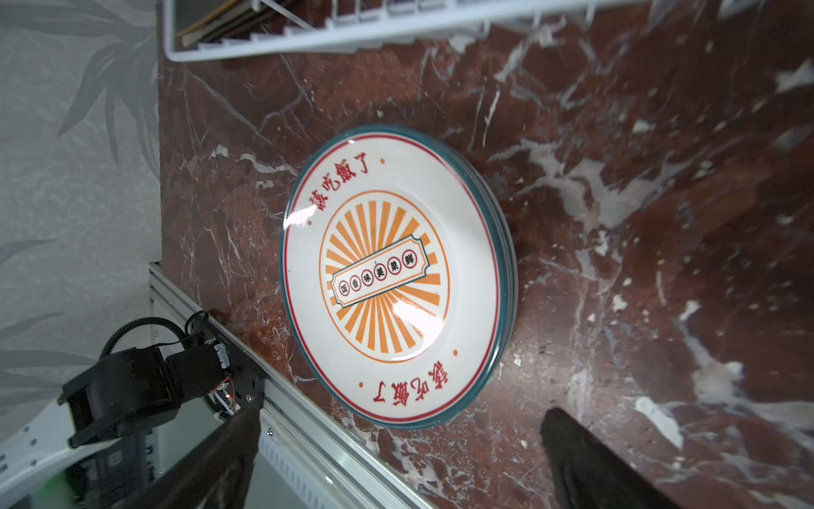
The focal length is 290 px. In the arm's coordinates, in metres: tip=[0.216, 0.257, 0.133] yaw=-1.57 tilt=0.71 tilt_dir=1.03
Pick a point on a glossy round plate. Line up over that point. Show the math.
Glossy round plate: pixel (400, 266)
Going straight down, the gripper lands at: (487, 329)
Error right in the image ≈ -0.069 m
Error up in the image ≈ 0.029 m
Image right, in the arm's axes = (cos(yaw), sin(yaw)) = (cos(-1.57), sin(-1.57)) = (0.001, -1.000)
Image up, in the arm's axes = (-sin(yaw), cos(yaw)) = (1.000, 0.001)
Move = error right × image right + error up × image up = -0.069 × (0.001, -1.000) + 0.029 × (1.000, 0.001) = (0.029, 0.069) m
Goal = tip + move = (0.216, 0.257) + (0.029, 0.069) = (0.245, 0.326) m
Distance to move = √(0.029² + 0.069²) = 0.075 m
Lined up before moving (within 0.02 m)? 0.075 ≥ 0.02, so no
